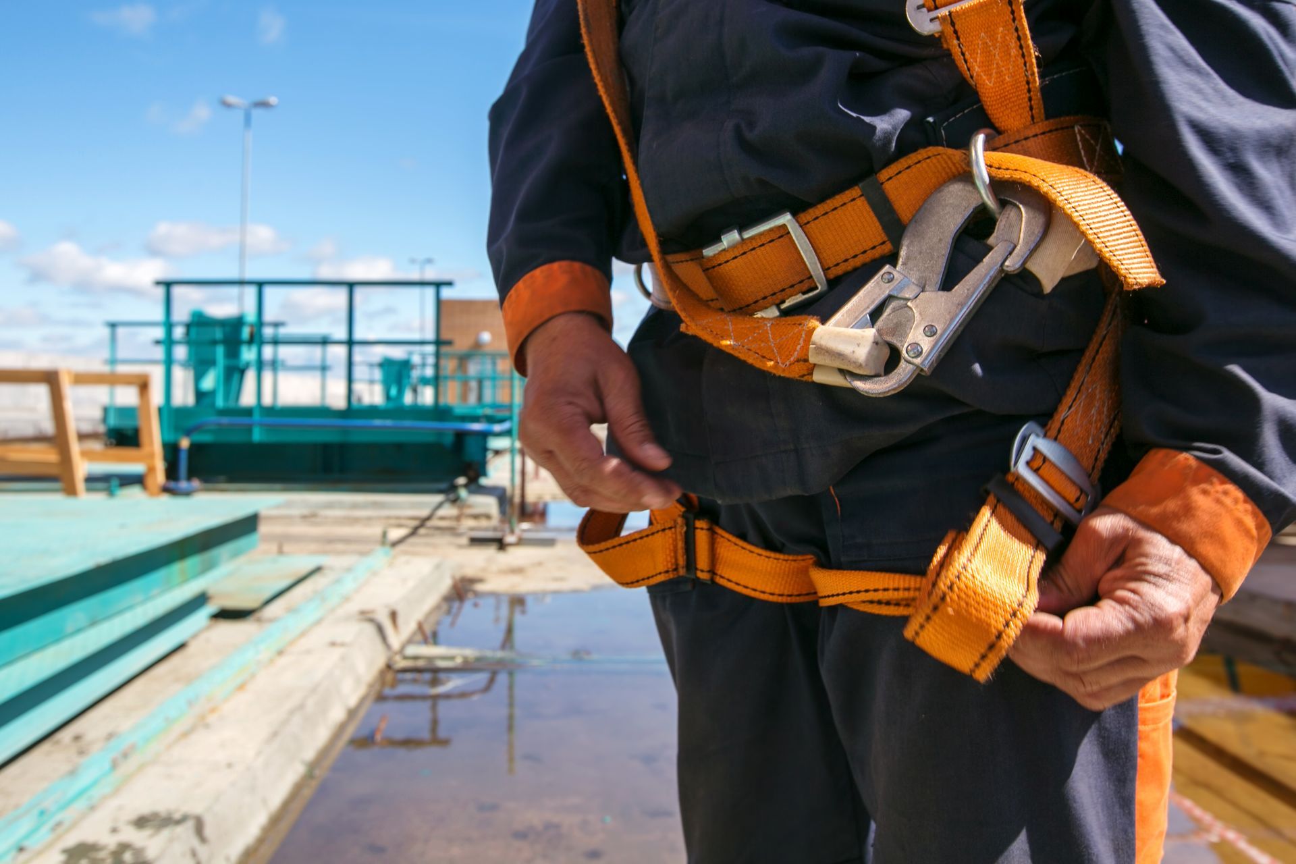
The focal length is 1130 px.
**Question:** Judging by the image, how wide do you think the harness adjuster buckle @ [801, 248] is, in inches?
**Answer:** 2.7

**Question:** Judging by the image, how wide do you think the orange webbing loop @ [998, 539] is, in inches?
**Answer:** 1.7

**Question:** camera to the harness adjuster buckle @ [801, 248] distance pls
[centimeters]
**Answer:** 78.9

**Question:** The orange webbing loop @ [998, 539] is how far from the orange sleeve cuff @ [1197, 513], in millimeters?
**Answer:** 112

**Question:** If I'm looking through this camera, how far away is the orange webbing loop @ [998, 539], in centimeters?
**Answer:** 69.5

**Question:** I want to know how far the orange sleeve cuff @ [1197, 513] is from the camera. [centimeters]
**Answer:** 65.9

